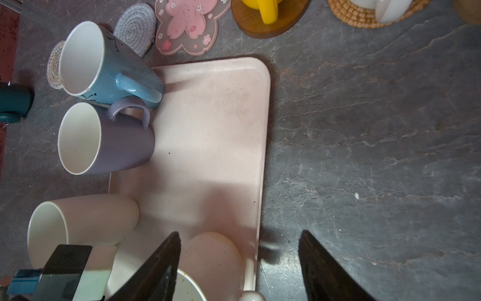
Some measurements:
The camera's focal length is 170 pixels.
The approach-axis offset between the TCP and the pink flower coaster near (188, 18) is 27.4 cm.
Measured along the approach axis, the fingertips are short of the wicker coaster near (356, 16) by 17.3 cm.
To center on the pink flower coaster near (188, 18), the arm must translate left.
Along where the gripper points, the separation between its tips and the yellow cup near (269, 15) is 15.3 cm.
For the jaws to point directly at the yellow cup near (269, 15), the camera frame direction is up.
